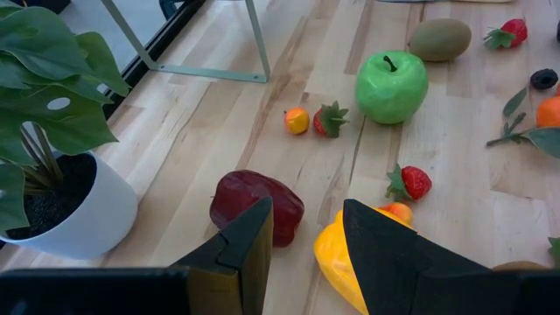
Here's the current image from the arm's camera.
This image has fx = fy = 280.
The white potted plant seen at (55, 165) is fixed in place; which horizontal direction should the maroon fruit seen at (242, 191) be shifted to reach it?
Answer: left
Which horizontal direction, as seen in the wrist camera image, should the green apple seen at (391, 87) be moved so it's aligned with the gripper?
Answer: left
Looking at the picture, is the green apple seen at (391, 87) down or up from the maroon fruit seen at (242, 191)? Just say which.
Answer: up
which way does the white potted plant seen at (55, 165) move in the image to get to the green apple seen at (391, 87), up or down?
Answer: up
